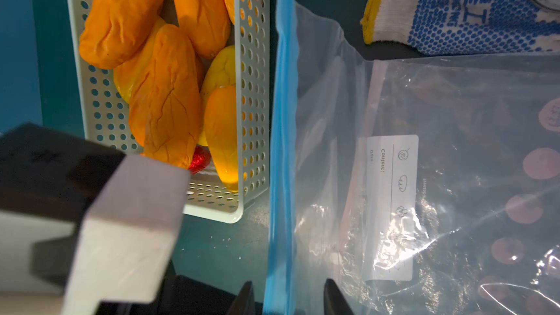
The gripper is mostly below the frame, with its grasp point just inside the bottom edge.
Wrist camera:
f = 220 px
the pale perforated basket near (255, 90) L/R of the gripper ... Left.
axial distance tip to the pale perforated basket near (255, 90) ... 7 inches.
